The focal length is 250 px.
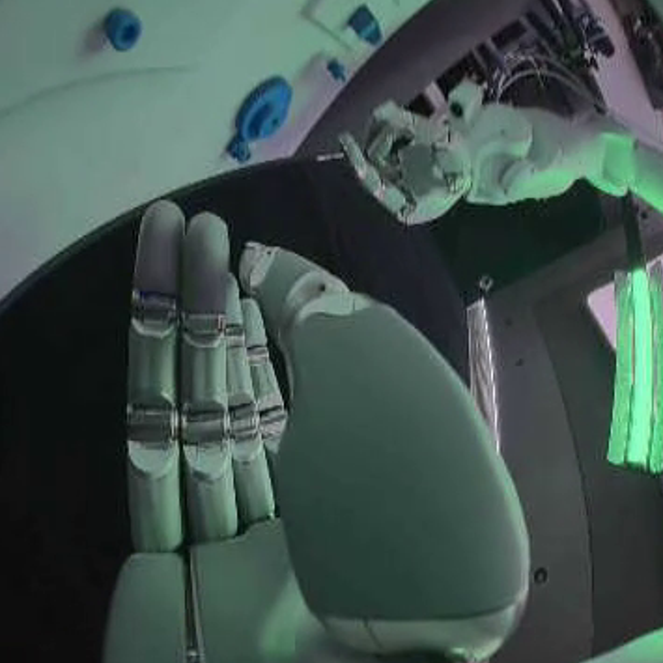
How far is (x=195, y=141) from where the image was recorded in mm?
178

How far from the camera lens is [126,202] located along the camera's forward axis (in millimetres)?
158

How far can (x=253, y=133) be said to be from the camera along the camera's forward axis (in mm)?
215

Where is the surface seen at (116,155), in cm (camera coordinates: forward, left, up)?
(11.7, 13.8, 9.8)

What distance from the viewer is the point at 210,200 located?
0.258 meters

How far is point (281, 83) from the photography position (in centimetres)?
19.1

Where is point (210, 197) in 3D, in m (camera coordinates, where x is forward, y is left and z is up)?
(0.259, 0.137, 0.127)

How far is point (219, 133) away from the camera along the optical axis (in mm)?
196

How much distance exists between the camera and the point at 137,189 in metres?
0.160

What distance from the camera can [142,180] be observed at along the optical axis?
0.158 metres

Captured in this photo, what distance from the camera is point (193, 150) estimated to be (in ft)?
0.607
